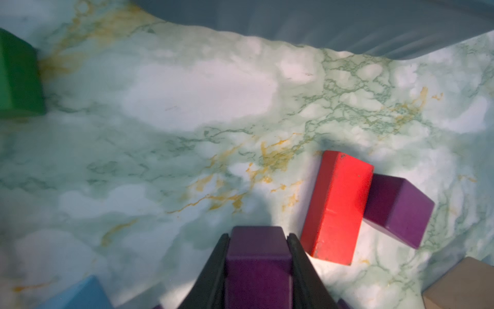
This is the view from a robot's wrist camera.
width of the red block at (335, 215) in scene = 33 millimeters.
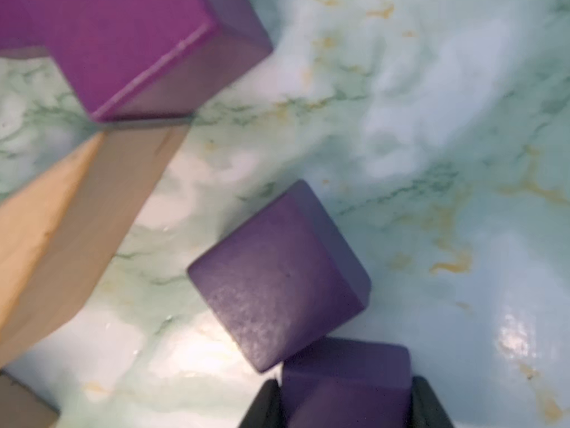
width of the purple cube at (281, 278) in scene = 32 millimeters.
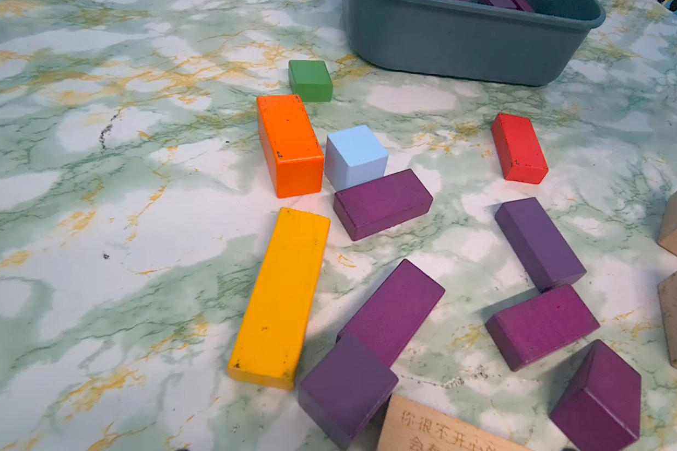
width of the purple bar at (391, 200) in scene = 31 millimeters.
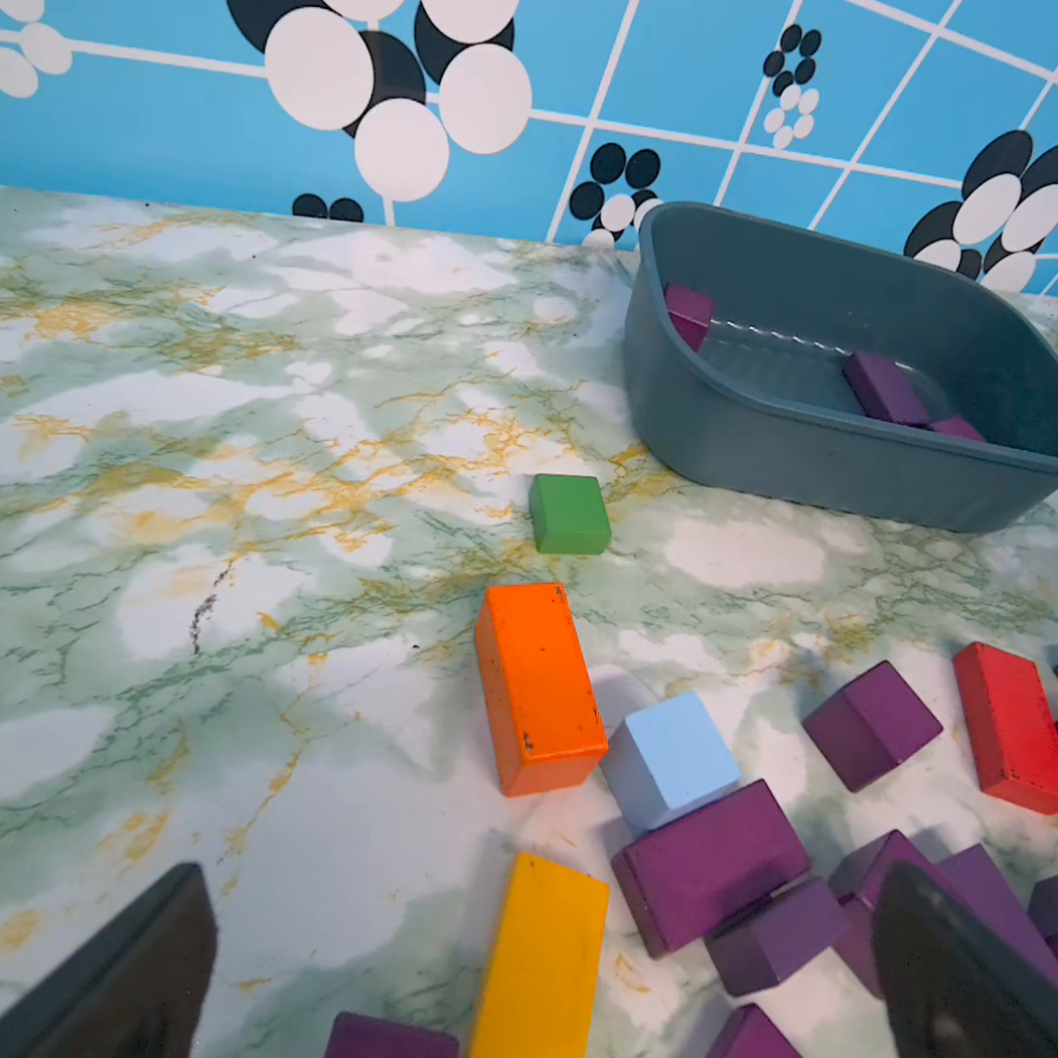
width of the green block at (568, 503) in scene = 33 millimeters.
